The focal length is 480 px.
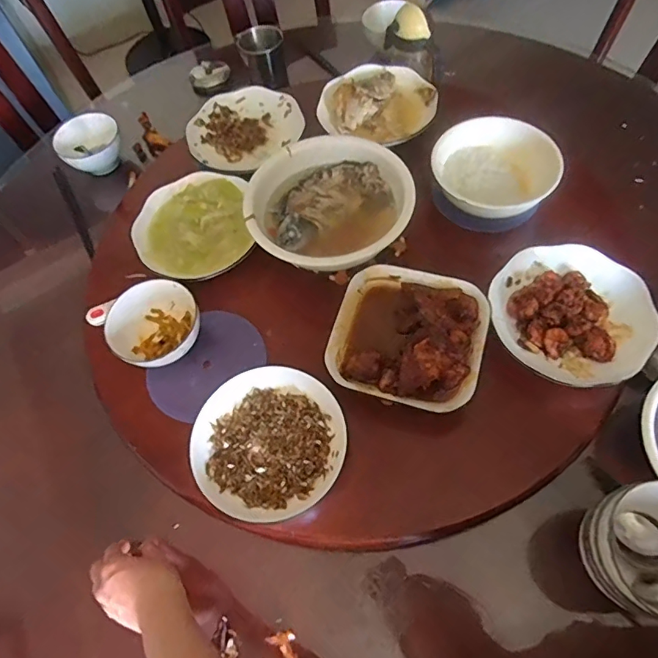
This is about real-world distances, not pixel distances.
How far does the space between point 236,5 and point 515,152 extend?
95.3cm

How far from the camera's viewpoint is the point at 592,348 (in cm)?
56.7

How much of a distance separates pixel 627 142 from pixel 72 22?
2304 millimetres

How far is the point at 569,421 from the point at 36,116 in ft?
4.584

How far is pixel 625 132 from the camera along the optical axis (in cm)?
82.3

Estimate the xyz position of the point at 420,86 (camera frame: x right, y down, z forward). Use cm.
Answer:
(15.1, -40.1, 80.2)

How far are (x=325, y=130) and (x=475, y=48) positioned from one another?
42.9cm

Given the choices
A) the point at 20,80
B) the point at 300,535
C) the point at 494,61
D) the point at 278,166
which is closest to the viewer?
the point at 300,535

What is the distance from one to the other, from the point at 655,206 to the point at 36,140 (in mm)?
1398

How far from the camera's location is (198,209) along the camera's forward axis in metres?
0.709

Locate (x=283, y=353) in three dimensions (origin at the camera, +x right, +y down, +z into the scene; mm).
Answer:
(-70, 37, 739)

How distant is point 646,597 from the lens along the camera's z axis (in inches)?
16.82

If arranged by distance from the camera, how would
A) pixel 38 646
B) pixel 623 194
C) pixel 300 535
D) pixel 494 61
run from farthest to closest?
pixel 38 646 > pixel 494 61 > pixel 623 194 > pixel 300 535

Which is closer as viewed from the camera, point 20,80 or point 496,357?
point 496,357

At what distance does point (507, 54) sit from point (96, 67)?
81.98 inches

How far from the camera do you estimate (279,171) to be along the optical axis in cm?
67.9

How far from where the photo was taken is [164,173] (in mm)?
839

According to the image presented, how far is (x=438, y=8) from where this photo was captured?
2259mm

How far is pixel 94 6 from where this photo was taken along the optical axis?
6.784 ft

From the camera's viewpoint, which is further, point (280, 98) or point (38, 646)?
point (38, 646)

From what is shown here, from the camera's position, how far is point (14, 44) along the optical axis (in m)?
1.557

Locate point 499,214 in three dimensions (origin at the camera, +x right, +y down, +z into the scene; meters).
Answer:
(0.230, -0.155, 0.653)

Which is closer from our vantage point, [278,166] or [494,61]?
[278,166]
